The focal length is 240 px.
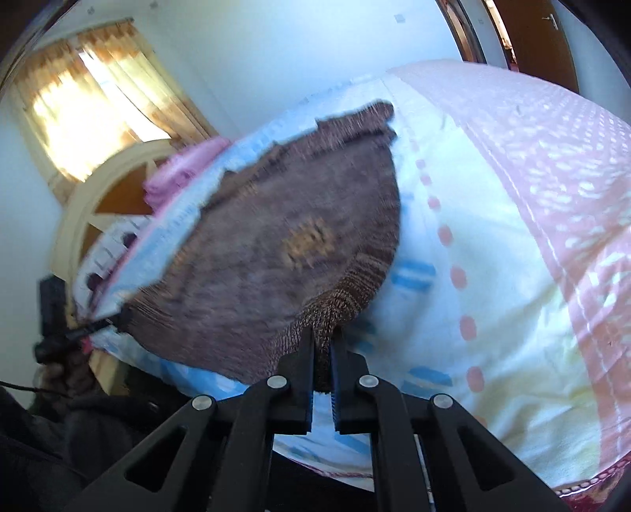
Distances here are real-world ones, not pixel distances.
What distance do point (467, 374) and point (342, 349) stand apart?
73 millimetres

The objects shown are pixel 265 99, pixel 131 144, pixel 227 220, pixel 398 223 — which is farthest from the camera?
pixel 265 99

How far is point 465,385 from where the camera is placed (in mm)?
99

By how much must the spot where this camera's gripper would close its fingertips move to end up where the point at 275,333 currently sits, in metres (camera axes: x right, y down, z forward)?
(-0.032, 0.008, 0.046)

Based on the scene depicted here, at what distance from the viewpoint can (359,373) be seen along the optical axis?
0.260 feet

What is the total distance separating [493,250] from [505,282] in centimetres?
2.3

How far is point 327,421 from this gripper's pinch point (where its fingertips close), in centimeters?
5.7

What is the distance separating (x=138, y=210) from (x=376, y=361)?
157.8 centimetres

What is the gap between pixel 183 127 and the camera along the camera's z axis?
4.660 ft

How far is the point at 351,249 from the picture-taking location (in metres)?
0.175

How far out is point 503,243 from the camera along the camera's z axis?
120 mm

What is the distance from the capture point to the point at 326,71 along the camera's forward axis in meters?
1.634

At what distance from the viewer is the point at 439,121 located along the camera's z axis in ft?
0.770

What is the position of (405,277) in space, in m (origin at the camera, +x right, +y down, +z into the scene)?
(0.057, 0.002, 0.149)

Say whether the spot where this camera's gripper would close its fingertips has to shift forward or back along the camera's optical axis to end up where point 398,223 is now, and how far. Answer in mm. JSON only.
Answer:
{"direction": "forward", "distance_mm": 38}

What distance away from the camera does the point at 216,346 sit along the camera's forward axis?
0.207 meters

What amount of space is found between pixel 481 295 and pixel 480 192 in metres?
0.084

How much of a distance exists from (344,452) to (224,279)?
197 mm

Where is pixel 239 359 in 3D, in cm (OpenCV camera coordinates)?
(-6.3, 7.1, 18.5)

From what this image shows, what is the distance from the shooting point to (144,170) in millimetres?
1178

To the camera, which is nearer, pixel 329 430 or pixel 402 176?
pixel 329 430

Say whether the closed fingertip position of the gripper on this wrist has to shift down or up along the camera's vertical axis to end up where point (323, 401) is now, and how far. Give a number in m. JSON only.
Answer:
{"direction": "down", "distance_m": 0.044}

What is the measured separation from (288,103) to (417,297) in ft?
8.069

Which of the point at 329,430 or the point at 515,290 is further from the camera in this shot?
the point at 329,430

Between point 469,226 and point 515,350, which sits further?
point 469,226

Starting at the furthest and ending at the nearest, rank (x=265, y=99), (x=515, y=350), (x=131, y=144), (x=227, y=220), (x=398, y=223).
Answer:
(x=265, y=99), (x=131, y=144), (x=227, y=220), (x=398, y=223), (x=515, y=350)

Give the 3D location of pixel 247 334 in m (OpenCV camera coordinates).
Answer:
(-0.057, 0.051, 0.191)
